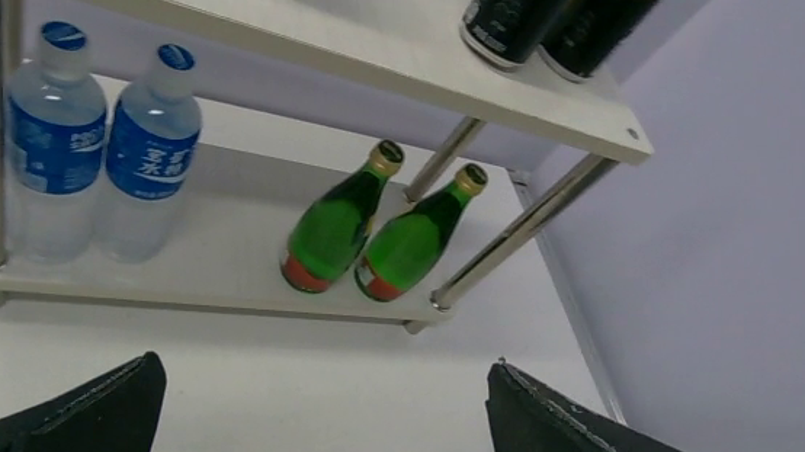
Q: Report the depth value at the green bottle located at (327,240).
A: 525 mm
Q: Could you tell me whether the green bottle located at (327,240) would fit into a gap 30 mm wide? Reply YES or NO.
A: NO
